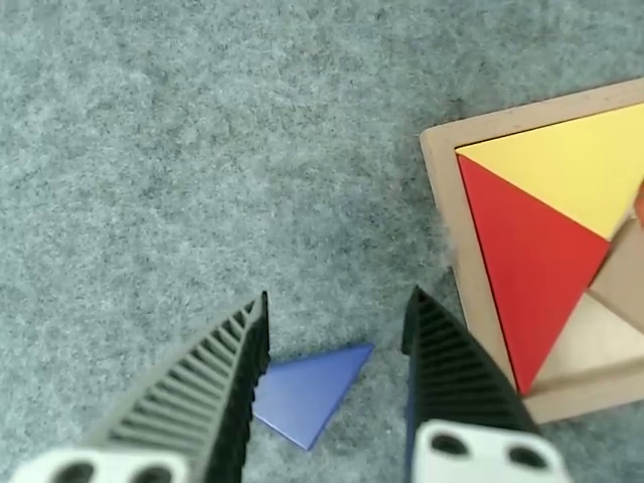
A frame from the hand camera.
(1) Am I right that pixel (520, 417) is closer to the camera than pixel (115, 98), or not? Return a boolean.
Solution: True
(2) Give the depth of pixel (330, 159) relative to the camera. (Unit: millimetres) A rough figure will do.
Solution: 193 mm.
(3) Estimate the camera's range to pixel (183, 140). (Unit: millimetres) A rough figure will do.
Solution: 195 mm.
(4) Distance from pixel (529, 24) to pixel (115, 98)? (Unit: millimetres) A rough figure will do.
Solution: 181 mm.
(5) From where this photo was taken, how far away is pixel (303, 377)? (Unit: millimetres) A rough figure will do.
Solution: 179 mm.
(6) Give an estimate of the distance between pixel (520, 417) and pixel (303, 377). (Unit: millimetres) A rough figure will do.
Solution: 110 mm.
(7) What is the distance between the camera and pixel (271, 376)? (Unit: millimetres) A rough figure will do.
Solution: 180 mm.
